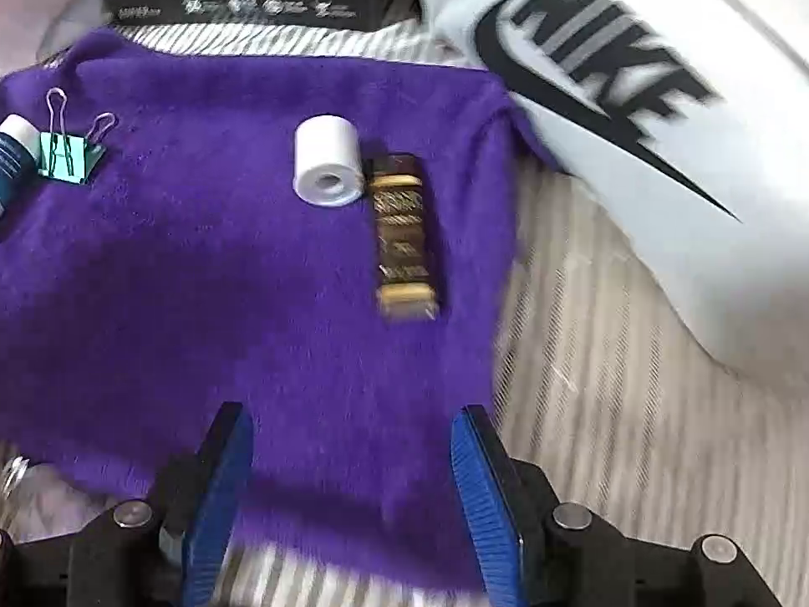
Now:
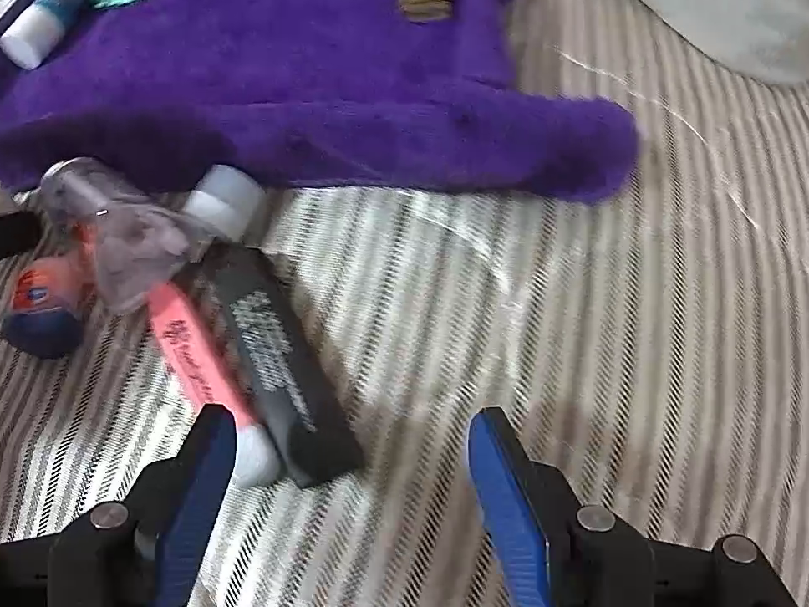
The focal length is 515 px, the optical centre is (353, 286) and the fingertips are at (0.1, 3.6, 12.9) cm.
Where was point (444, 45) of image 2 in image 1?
[426, 358]
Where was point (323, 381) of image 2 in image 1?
out of view
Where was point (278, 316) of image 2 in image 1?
out of view
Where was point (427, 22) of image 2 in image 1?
[409, 324]
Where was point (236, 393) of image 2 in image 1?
out of view
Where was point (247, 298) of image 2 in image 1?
out of view
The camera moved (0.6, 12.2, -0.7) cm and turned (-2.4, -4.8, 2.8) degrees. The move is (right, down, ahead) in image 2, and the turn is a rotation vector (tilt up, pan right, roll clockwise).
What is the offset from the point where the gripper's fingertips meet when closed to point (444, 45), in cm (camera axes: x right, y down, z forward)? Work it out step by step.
Same point in image 1: (426, 358)
Lens distortion: too large to triangulate
Depth by eye ≈ 20.0 cm
Right of the camera ≈ 3.9 cm
Down from the camera ≈ -10.2 cm
From the fingertips = (right, down, depth) − fingertips = (3.9, -10.2, 20.0) − (0.1, 3.6, 12.9) = (3.8, -13.8, 7.1) cm
Between the fingers? no
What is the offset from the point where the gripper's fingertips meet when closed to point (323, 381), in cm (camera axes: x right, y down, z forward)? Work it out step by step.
Same point in image 1: out of view, so can't triangulate
Depth by eye ≈ 14.5 cm
Right of the camera = (x − centre x) × depth / focal length = (323 − 353) × 14.5 / 515 = -0.8 cm
Down from the camera = (y − centre y) × depth / focal length = (381 − 286) × 14.5 / 515 = 2.7 cm
From the fingertips = (right, down, depth) − fingertips = (-0.8, 2.7, 14.5) − (0.1, 3.6, 12.9) = (-0.9, -0.9, 1.6) cm
Between the fingers? no
